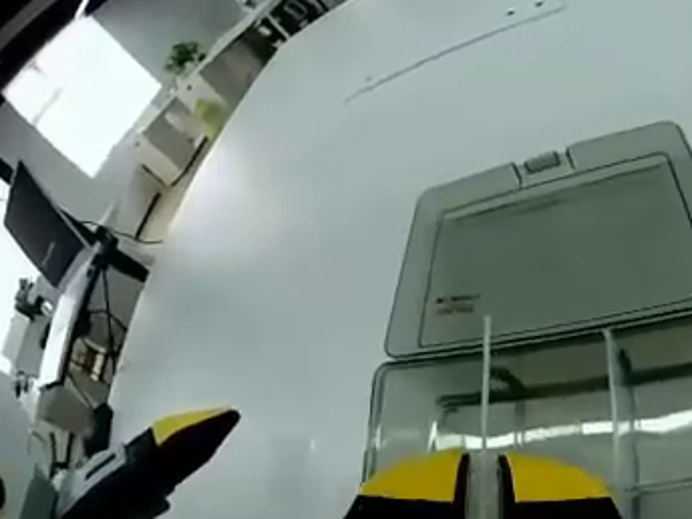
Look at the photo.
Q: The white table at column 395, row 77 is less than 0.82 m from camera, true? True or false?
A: true
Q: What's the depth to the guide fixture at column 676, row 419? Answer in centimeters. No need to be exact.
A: around 13 cm
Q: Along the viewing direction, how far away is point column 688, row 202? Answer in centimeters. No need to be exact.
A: around 15 cm
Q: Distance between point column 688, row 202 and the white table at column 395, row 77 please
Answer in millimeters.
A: around 399 mm
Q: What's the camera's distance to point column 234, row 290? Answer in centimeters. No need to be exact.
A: around 45 cm
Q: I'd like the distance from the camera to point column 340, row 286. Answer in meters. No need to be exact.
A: around 0.33 m
